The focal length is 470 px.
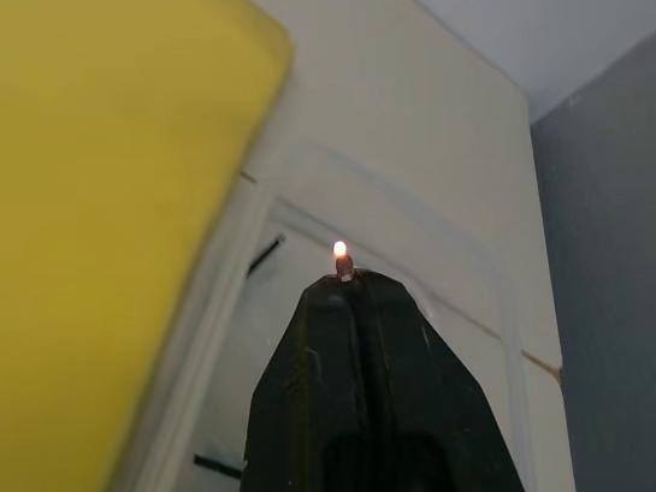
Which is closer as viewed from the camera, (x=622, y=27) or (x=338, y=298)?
(x=338, y=298)

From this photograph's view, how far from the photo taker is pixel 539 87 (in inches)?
23.62

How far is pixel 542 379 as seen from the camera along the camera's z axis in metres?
0.33

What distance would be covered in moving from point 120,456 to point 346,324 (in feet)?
0.39

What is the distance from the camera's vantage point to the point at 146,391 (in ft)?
0.54

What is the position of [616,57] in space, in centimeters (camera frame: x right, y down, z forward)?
(33.9, -22.2, 55.7)

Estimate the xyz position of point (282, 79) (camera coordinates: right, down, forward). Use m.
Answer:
(-0.029, -0.105, 0.294)

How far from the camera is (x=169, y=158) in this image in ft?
0.71

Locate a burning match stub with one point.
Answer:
(340, 260)

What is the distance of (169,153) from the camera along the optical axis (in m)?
0.22

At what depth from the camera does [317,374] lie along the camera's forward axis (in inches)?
2.54

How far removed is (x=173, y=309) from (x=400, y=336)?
0.13 m

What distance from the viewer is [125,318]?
0.17m

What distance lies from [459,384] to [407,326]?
12 millimetres

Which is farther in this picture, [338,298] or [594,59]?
[594,59]

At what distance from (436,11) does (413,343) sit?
57.6 cm

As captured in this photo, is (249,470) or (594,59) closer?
(249,470)

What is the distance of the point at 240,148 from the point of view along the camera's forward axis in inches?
9.58
